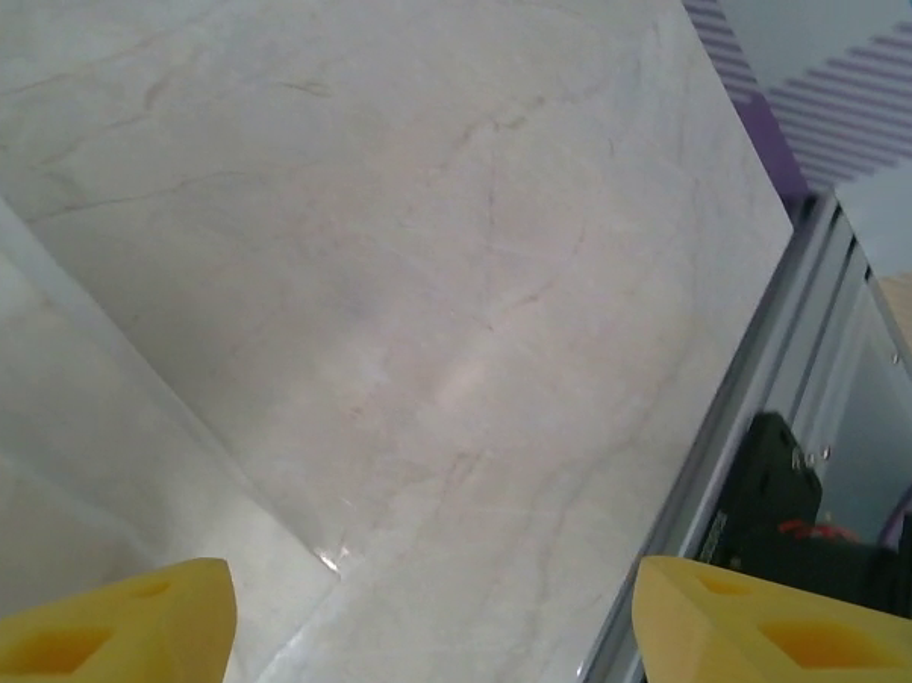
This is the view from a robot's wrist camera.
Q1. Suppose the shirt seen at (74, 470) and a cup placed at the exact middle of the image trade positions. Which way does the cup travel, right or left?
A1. left

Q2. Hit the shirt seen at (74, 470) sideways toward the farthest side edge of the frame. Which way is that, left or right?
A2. right

